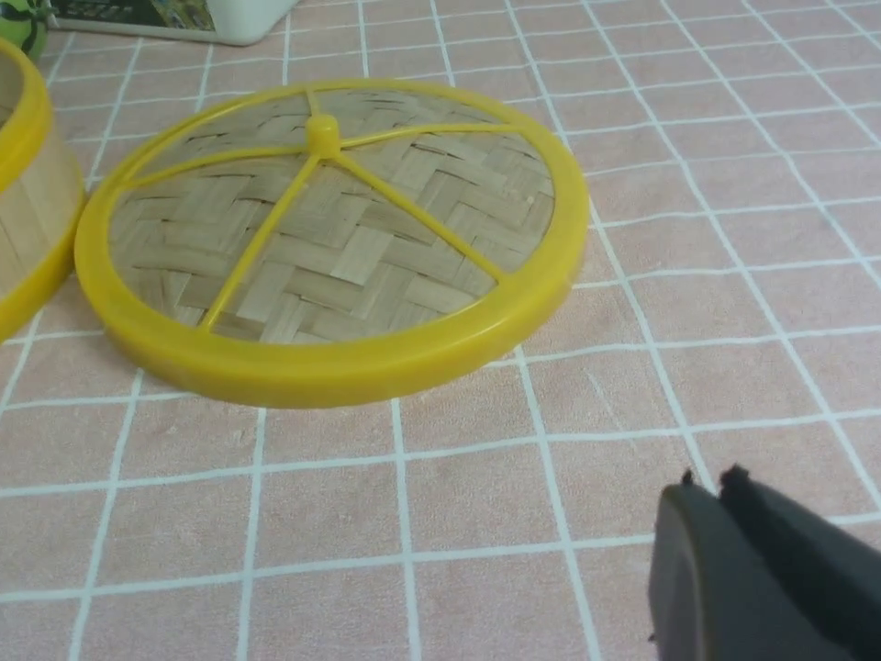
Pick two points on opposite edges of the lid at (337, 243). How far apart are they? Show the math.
Real size ≈ 21.3 cm
Edge pixels: (78, 270), (588, 217)
Apparent size = sqrt((588 - 78)^2 + (270 - 217)^2) = 513 px
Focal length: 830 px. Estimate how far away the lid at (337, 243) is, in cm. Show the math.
Distance from the camera = focal length * real size / apparent size = 830 * 21.3 / 513 = 34.5 cm
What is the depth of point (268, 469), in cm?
28.6
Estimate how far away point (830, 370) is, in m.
0.293
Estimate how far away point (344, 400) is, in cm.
30.2
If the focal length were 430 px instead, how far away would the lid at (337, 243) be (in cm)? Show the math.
Distance from the camera = focal length * real size / apparent size = 430 * 21.3 / 513 = 17.9 cm
